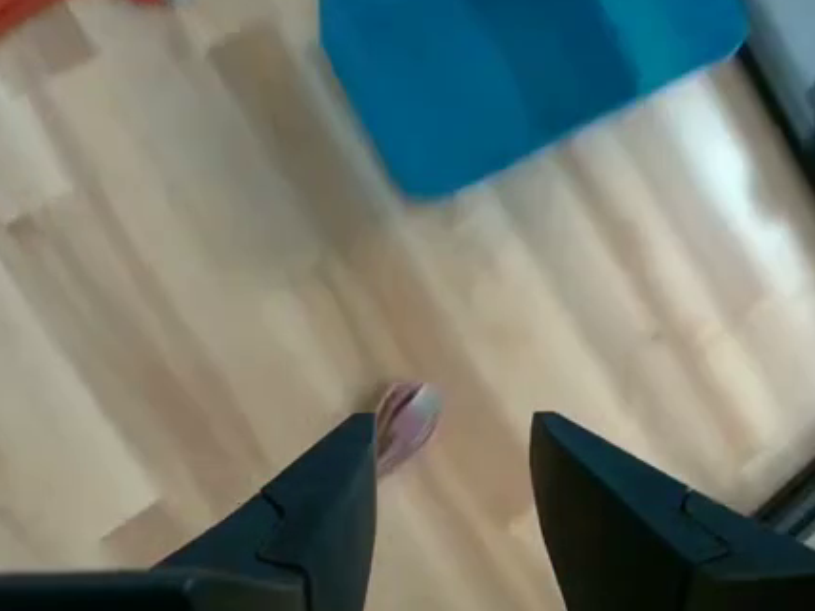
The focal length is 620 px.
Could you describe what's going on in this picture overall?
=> A wooden surface with planks in light and darker tones is seen from above, with two dark gripper fingers reaching in from the bottom. A small pinkish-purple object lies near the left finger, and a blue container sits at the top. Something orange-red peeks in at the top left corner, and the image is a bit blurry.
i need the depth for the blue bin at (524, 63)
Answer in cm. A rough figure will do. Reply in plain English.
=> It's 34 cm away.
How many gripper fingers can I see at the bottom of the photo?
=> There are two gripper fingers.
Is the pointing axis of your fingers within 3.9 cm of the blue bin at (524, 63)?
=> No.
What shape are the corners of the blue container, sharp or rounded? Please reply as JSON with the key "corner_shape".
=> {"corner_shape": "rounded"}
